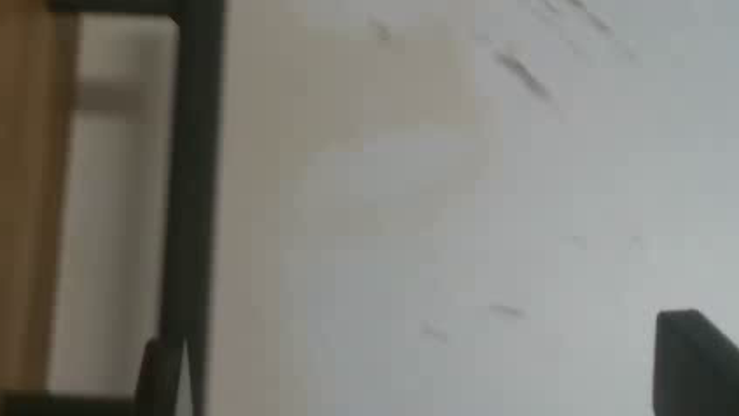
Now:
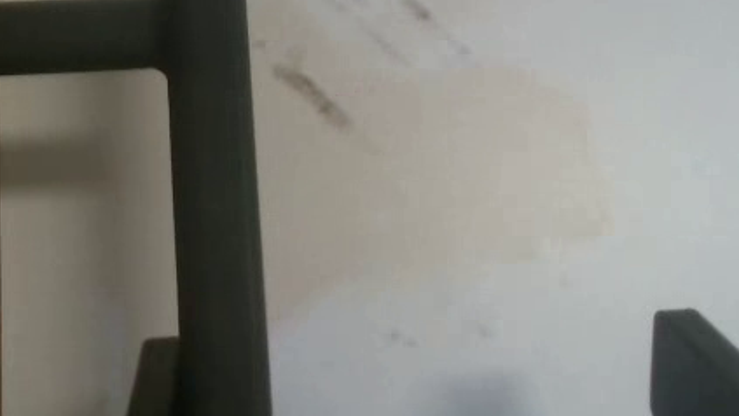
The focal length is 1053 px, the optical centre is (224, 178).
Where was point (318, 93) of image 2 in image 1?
[528, 74]
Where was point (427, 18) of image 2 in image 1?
[607, 31]
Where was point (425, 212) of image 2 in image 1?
[599, 158]
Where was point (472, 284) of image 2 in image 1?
[629, 209]
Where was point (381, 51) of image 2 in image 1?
[574, 50]
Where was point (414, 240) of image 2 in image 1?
[590, 176]
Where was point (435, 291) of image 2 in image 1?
[603, 211]
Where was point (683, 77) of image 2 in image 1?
out of view
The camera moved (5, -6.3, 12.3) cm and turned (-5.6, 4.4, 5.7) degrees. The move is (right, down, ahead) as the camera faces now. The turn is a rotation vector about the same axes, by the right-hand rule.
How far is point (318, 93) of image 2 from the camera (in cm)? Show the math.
Match in image 1: (528, 74)
Lens distortion: small
With the camera's turn undone = (528, 74) rotated by (5.6, -4.4, -5.7) degrees = (429, -54)
Shift in y = -54 − 93 = -147 px
Pixels from centre = -54 − 178 = -232 px
Depth = (focal length × move down − pixels from centre × move ahead) ÷ shift = (1053 × (-6.3) − (-232) × 12.3) ÷ (-147) = (-6633.9 − (-2853.6)) ÷ (-147) = -3780.3 ÷ (-147) = 25.7 cm
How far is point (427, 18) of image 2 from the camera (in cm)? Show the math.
Match in image 1: (607, 31)
Lens distortion: small
With the camera's turn undone = (607, 31) rotated by (5.6, -4.4, -5.7) degrees = (503, -104)
Shift in y = -104 − 18 = -122 px
Pixels from centre = -104 − 178 = -282 px
Depth = (focal length × move down − pixels from centre × move ahead) ÷ shift = (1053 × (-6.3) − (-282) × 12.3) ÷ (-122) = (-6633.9 − (-3468.6)) ÷ (-122) = -3165.3 ÷ (-122) = 25.9 cm
